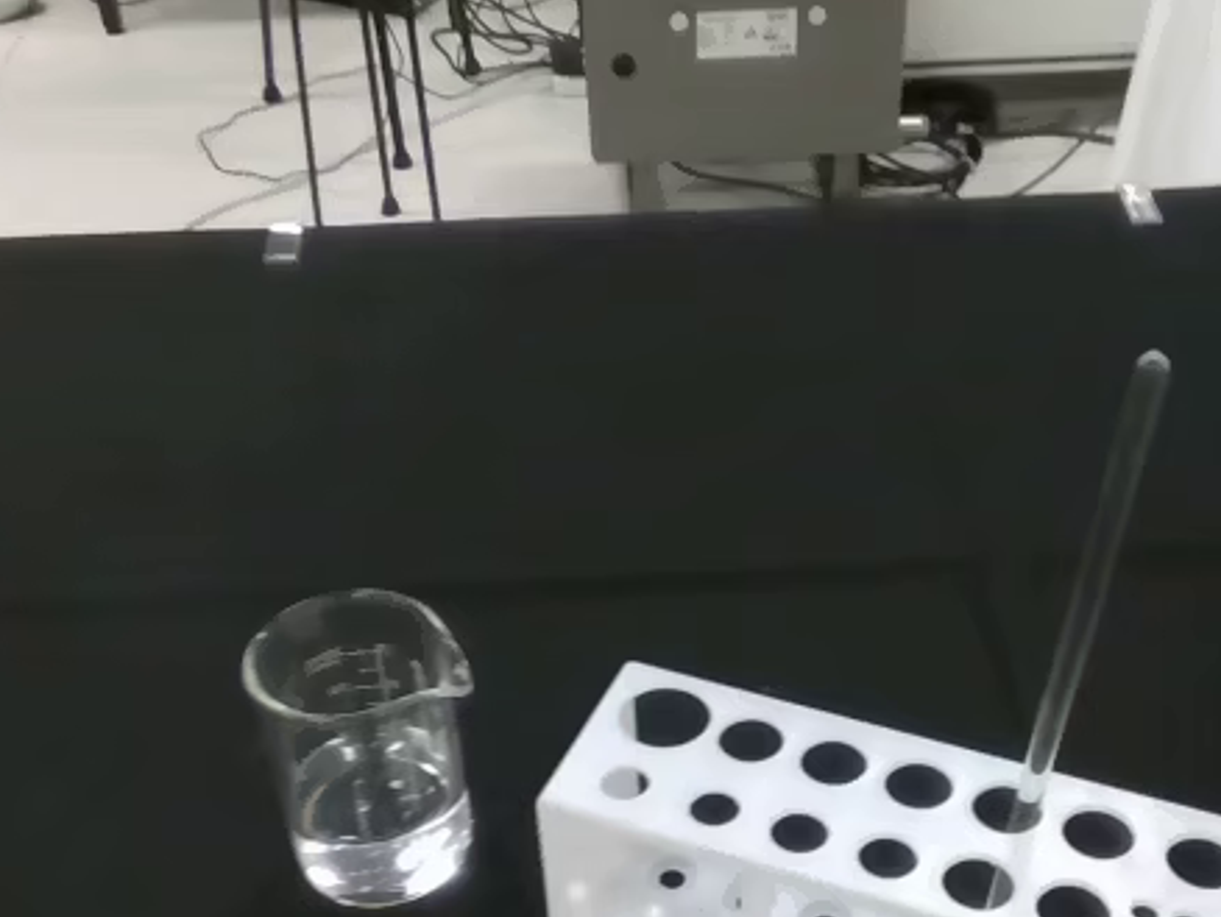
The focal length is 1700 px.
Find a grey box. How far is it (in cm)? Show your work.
Pixel: (745, 54)
Opposite edges: (589, 68), (901, 68)
Size in the image = 901 − 589 = 312 px
Physical size ≈ 44.4 cm
Distance = focal length × physical size / size in the image = 1700 × 44.4 / 312 = 241.9 cm
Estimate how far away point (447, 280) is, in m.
0.960
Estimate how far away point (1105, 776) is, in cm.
66.6
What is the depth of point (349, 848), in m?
0.599
